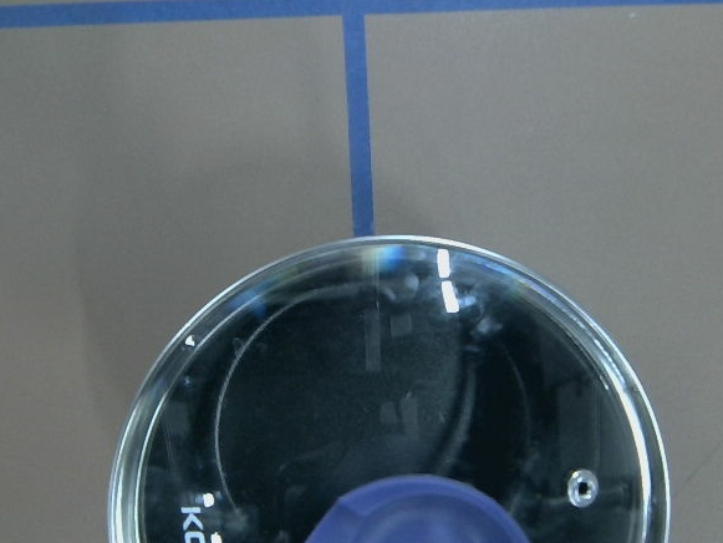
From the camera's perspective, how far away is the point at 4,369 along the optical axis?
27.3 cm

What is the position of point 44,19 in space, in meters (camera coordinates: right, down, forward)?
(-0.146, -0.116, 0.265)

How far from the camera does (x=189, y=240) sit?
27.3cm

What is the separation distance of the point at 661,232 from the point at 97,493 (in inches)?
11.89

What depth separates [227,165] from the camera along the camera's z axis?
272 mm

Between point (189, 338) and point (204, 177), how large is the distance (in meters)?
0.083

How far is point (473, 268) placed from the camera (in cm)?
23.8

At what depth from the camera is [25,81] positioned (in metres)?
0.267

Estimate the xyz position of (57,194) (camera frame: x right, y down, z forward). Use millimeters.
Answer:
(-141, -36, 270)

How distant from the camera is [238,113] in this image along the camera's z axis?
271 millimetres

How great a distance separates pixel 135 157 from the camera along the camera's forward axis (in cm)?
27.0

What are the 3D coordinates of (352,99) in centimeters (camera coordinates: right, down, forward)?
(-0.4, -8.1, 27.3)

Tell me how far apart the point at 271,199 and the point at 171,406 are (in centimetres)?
10.3

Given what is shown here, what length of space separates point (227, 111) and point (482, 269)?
0.455 feet

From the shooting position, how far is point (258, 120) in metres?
0.272

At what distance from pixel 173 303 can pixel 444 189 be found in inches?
5.51

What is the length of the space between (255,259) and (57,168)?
3.95 inches

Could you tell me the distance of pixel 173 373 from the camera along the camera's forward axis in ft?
0.750
